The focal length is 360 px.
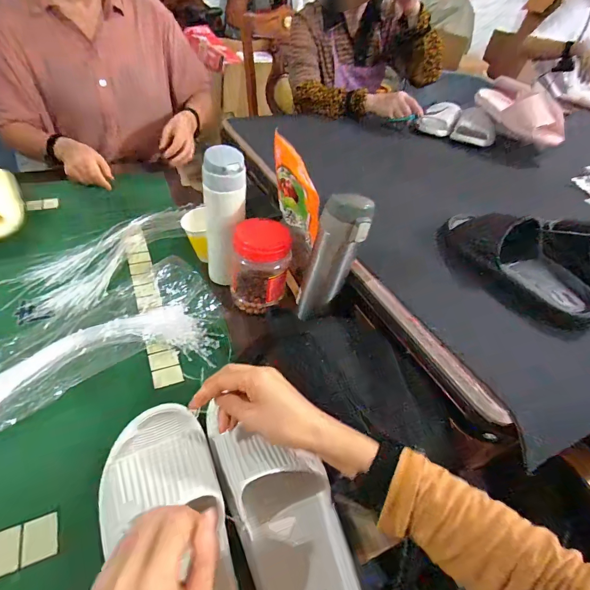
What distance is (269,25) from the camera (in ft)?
4.56

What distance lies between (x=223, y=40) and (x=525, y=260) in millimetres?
2150

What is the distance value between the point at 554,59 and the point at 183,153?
1.31 meters

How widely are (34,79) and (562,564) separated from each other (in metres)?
1.18

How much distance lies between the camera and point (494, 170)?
1.00 meters

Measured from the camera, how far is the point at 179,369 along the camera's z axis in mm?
511

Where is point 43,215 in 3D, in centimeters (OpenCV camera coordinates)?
(-53.8, -17.1, 78.0)

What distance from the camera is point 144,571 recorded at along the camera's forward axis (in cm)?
24.6

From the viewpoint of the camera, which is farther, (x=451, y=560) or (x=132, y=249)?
(x=132, y=249)

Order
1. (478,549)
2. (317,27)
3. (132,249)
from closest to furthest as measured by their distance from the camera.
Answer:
(478,549) → (132,249) → (317,27)

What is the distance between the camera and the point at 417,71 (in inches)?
41.95

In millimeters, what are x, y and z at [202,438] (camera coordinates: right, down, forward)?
(-103, 159, 402)

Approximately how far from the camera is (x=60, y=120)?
0.89m

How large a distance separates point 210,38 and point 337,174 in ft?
4.98

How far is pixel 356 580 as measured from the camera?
13.54 inches

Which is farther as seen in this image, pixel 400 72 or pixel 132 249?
pixel 400 72

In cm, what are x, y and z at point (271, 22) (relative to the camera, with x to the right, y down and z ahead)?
(-9.0, -103.4, 137.9)

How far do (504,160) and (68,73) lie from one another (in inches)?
43.31

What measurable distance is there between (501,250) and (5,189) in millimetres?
870

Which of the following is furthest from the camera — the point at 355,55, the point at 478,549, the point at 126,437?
the point at 355,55

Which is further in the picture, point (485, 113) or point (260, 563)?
point (485, 113)

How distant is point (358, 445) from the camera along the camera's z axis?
33.6 cm

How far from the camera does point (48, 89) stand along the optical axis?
84.5 cm
